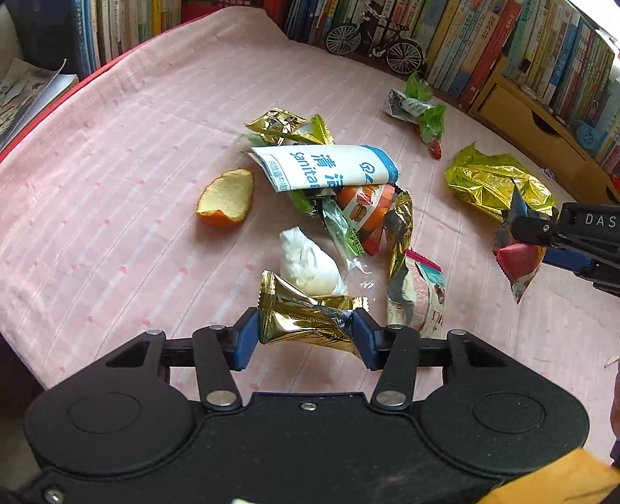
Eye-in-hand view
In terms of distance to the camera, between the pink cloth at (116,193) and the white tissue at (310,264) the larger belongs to the pink cloth.
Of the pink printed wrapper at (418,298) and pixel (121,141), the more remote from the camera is pixel (121,141).
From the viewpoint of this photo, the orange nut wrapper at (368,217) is 0.22 metres away.
